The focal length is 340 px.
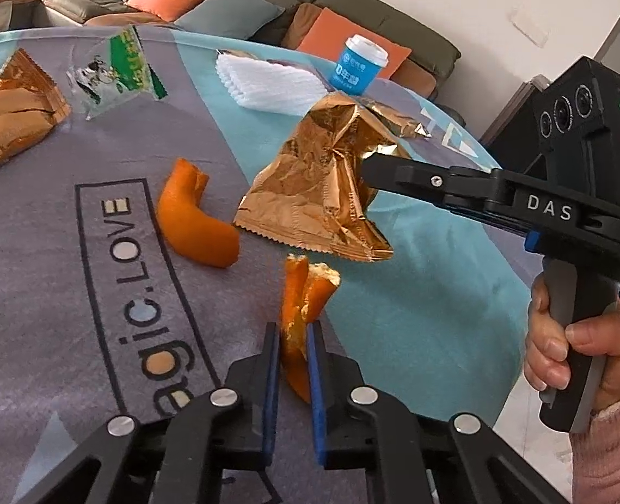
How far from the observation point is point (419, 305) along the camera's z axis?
0.20 meters

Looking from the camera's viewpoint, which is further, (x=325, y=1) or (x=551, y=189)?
(x=325, y=1)

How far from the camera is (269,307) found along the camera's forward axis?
0.15 meters

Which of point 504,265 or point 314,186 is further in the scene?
point 504,265

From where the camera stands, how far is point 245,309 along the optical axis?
0.14 meters

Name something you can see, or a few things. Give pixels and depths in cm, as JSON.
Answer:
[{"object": "curled orange peel strip", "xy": [300, 308], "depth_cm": 12.1}]

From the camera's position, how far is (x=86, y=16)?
3.405 ft

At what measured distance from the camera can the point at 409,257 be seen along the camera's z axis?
227 mm

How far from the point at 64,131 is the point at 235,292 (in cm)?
14.4

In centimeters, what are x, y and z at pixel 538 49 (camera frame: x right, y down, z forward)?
(126.9, -108.9, 126.2)

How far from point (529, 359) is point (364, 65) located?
0.40 m

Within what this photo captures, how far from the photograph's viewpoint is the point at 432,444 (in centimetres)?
6.5

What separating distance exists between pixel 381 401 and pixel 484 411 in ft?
0.51

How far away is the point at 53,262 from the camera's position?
0.358 ft

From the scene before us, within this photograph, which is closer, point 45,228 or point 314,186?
point 45,228

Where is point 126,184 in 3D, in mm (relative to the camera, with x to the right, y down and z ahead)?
(-95, -35, 153)

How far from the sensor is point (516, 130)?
54.65 inches

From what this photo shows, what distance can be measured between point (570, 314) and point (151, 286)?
0.21m
